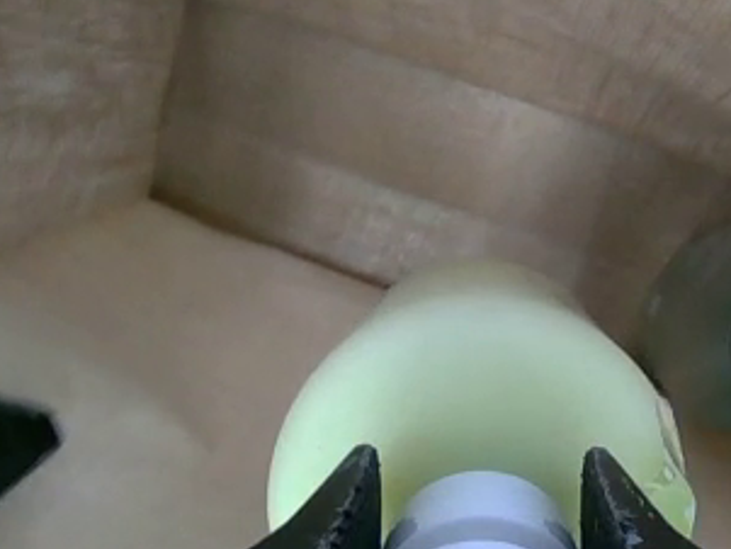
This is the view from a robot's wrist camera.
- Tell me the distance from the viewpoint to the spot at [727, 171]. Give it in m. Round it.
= 0.39
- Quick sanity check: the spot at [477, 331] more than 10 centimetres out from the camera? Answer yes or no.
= yes
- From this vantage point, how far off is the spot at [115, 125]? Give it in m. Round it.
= 0.37
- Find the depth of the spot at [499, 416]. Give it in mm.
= 161
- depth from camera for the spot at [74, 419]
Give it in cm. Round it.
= 32
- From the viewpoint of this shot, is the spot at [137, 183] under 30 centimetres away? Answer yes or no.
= no
